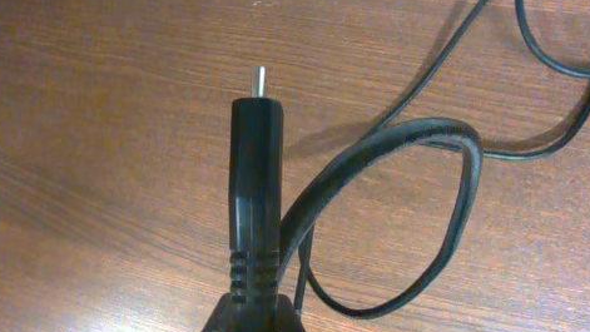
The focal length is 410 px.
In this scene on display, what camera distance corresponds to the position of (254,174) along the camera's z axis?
0.08 meters

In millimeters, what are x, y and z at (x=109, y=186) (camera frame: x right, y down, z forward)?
(-181, 20, 382)

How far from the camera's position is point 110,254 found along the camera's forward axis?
0.38m

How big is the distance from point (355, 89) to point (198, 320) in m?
0.25

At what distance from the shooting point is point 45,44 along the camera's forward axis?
0.41 m

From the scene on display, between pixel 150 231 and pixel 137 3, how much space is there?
0.23 meters

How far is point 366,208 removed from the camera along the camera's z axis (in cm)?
34.8

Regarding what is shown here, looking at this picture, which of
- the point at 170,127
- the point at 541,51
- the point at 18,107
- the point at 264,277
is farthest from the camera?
the point at 18,107

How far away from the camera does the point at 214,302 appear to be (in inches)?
14.16

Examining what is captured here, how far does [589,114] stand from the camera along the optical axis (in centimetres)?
33.1

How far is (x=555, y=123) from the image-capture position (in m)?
0.33

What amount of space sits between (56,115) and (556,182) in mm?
455

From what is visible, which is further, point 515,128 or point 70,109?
point 70,109

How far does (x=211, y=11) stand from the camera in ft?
1.25

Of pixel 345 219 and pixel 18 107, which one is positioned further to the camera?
pixel 18 107

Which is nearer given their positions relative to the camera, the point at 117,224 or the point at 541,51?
the point at 541,51

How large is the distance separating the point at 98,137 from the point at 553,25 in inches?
16.16

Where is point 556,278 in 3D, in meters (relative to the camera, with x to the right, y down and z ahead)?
(0.200, 0.087, 0.325)

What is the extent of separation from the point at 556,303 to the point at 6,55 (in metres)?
0.56

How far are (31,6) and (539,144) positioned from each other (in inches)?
19.72

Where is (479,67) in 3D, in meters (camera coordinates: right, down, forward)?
(0.149, -0.081, 0.345)

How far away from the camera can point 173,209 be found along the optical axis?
1.219ft

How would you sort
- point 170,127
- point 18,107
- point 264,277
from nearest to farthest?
point 264,277, point 170,127, point 18,107
